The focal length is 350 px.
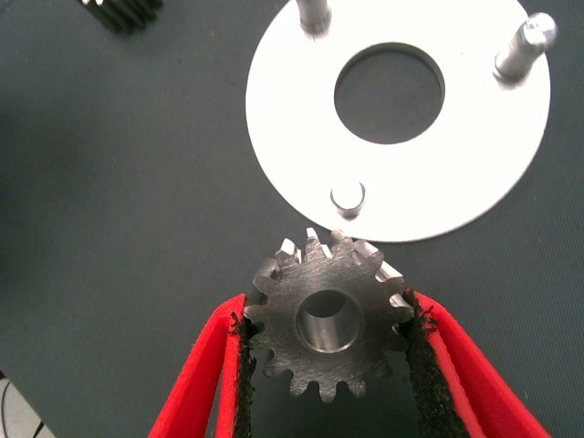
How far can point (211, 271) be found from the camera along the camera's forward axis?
0.170 m

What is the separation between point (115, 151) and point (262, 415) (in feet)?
0.499

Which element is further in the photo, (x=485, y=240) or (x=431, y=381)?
(x=485, y=240)

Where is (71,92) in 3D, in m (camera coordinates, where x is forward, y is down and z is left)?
(0.191, -0.073, 0.123)

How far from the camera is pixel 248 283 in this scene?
168 millimetres

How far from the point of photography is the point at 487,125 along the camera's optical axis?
15.0cm

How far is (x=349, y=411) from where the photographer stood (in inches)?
6.20

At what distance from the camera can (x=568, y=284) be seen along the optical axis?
14.6 centimetres

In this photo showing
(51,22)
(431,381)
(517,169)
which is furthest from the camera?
(51,22)

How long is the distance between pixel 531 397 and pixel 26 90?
29.6 cm

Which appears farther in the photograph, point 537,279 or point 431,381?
point 537,279

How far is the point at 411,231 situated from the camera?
0.153 metres

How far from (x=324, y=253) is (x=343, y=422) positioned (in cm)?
11.4

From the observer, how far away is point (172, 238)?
0.573ft

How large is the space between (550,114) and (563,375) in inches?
4.37

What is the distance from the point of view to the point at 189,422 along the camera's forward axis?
0.064 meters

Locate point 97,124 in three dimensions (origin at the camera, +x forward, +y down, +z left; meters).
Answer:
(0.187, -0.054, 0.106)

